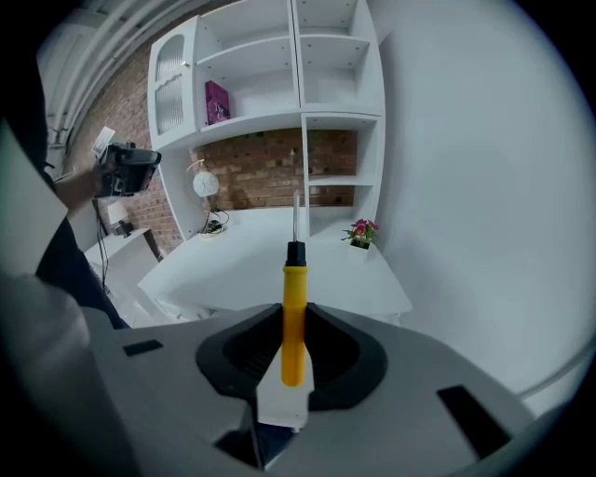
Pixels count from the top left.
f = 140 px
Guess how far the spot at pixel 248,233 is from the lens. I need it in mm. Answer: 732 mm.
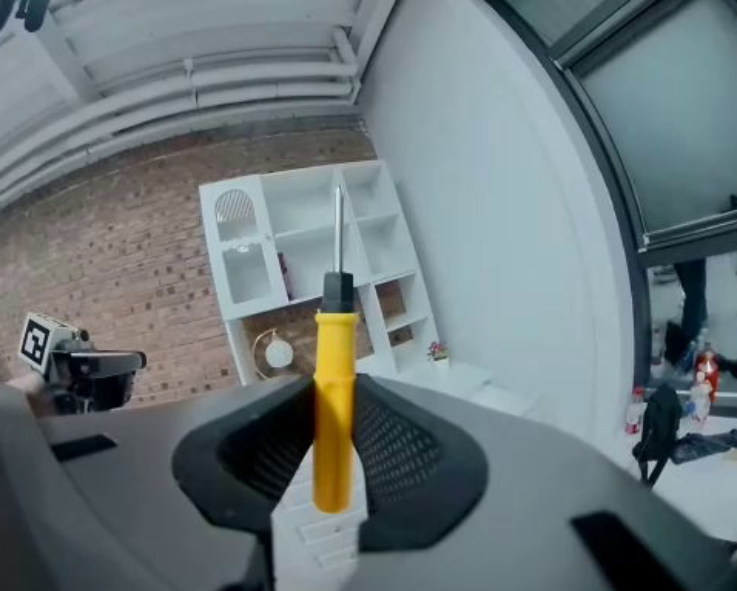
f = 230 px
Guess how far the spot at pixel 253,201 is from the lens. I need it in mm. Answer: 967 mm.
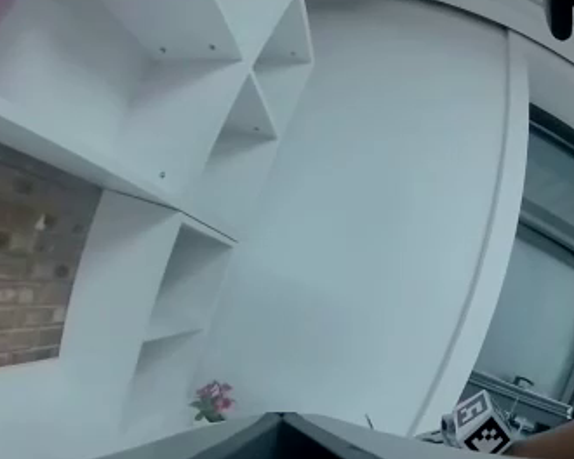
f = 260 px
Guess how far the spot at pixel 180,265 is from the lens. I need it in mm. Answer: 743 mm.
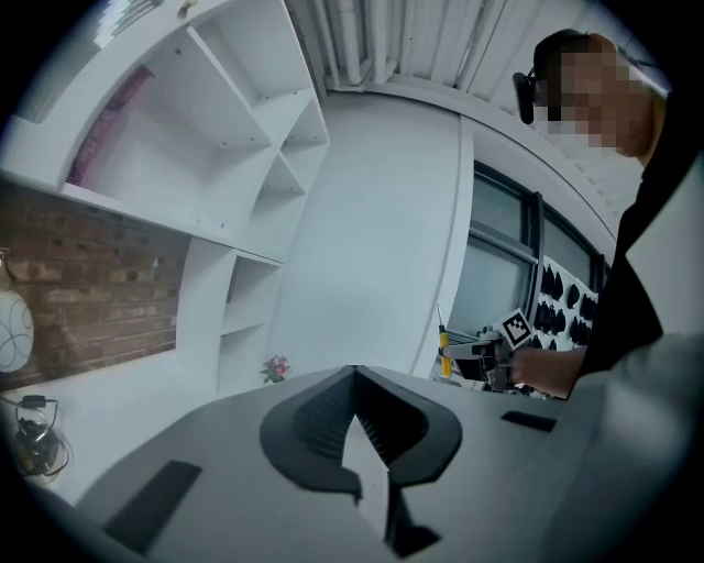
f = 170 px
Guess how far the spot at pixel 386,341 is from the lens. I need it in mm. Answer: 828 mm.
